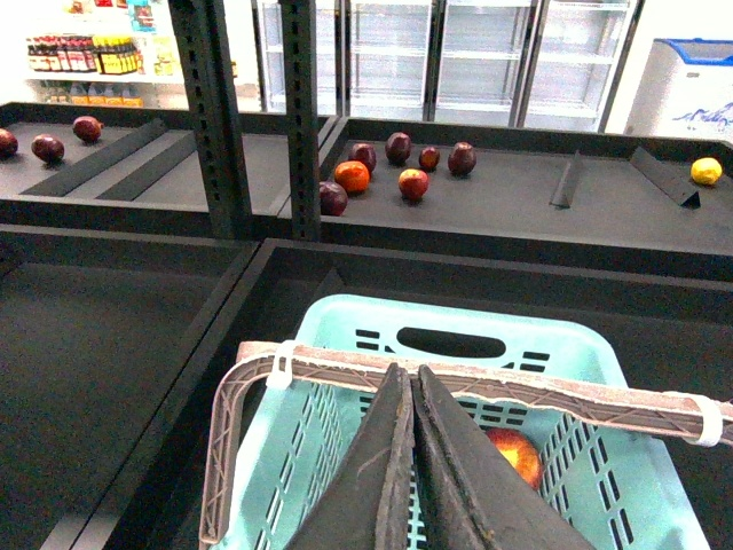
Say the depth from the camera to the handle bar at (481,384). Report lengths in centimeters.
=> ~22.5 cm
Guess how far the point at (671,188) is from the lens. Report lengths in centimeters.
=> ~120.1 cm
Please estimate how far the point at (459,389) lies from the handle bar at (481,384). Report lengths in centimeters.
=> ~1.1 cm
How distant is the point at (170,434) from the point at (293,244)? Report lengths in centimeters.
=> ~40.6 cm
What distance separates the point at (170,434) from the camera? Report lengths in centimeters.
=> ~47.8 cm
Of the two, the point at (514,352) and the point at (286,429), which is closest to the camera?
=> The point at (286,429)
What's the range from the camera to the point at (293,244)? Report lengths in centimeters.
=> ~80.6 cm
